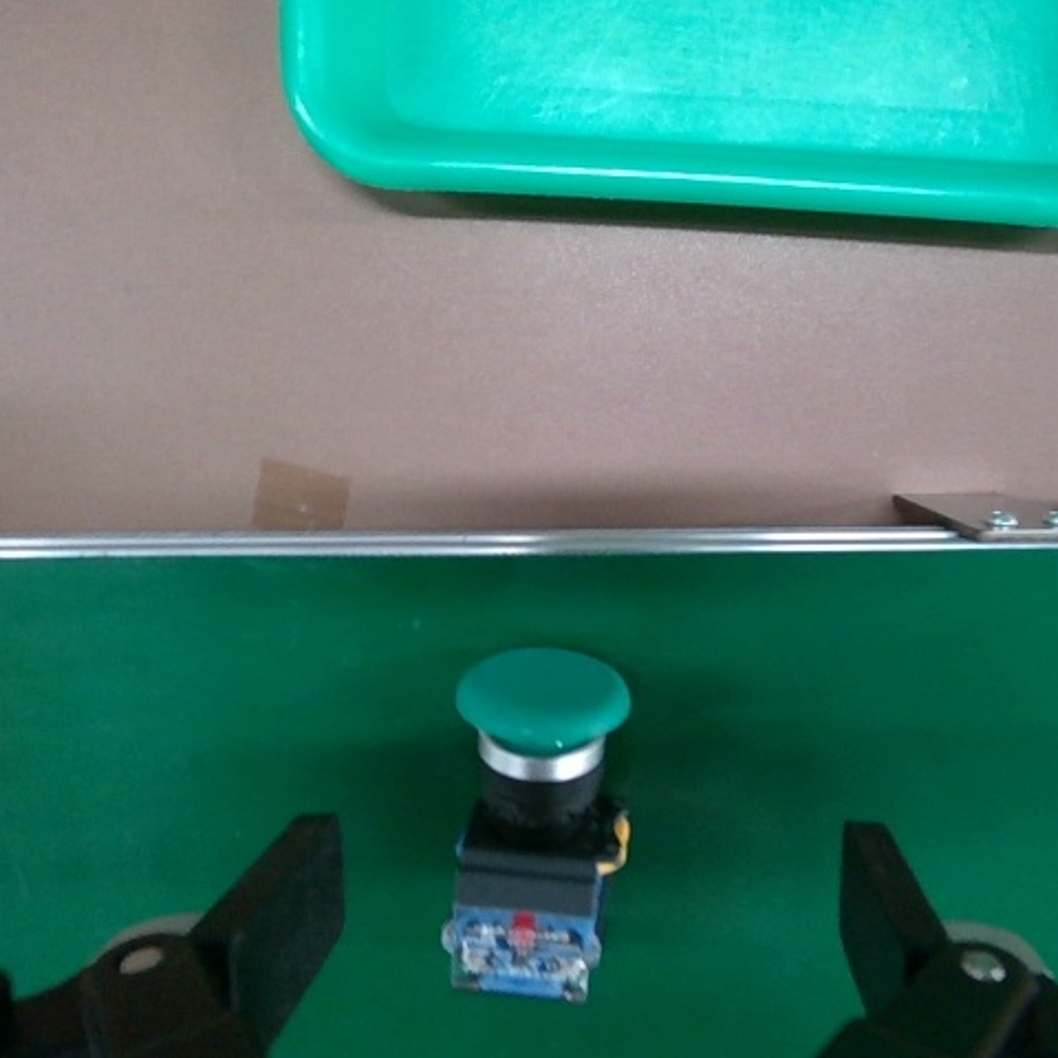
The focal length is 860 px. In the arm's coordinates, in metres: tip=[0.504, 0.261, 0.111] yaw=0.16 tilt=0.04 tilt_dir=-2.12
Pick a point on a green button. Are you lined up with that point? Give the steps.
Green button: pixel (541, 699)
Going straight down, the gripper lands at: (612, 763)
Offset right in the picture ≈ -0.016 m
Offset up in the picture ≈ 0.018 m
Picture right, in the arm's axes = (cos(yaw), sin(yaw)) = (cos(0.16), sin(0.16)) = (0.987, 0.159)
Picture up, in the arm's axes = (-sin(yaw), cos(yaw)) = (-0.159, 0.987)
Move = offset right × picture right + offset up × picture up = -0.016 × (0.987, 0.159) + 0.018 × (-0.159, 0.987) = (-0.019, 0.015) m
New position = tip + move = (0.504, 0.261) + (-0.019, 0.015) = (0.485, 0.276) m
Length of the move = √((-0.019)² + 0.015²) = 0.024 m
Lined up (within 0.02 m)? 0.024 ≥ 0.02, so no
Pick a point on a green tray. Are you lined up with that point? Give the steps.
Green tray: pixel (1015, 111)
Going straight down, the gripper lands at: (612, 763)
Offset right in the picture ≈ 0.114 m
Offset up in the picture ≈ 0.168 m
Picture right, in the arm's axes = (cos(yaw), sin(yaw)) = (cos(0.16), sin(0.16)) = (0.987, 0.159)
Picture up, in the arm's axes = (-sin(yaw), cos(yaw)) = (-0.159, 0.987)
Move = offset right × picture right + offset up × picture up = 0.114 × (0.987, 0.159) + 0.168 × (-0.159, 0.987) = (0.086, 0.184) m
New position = tip + move = (0.504, 0.261) + (0.086, 0.184) = (0.590, 0.445) m
Length of the move = √(0.086² + 0.184²) = 0.203 m
Lined up (within 0.02 m)? 0.203 ≥ 0.02, so no
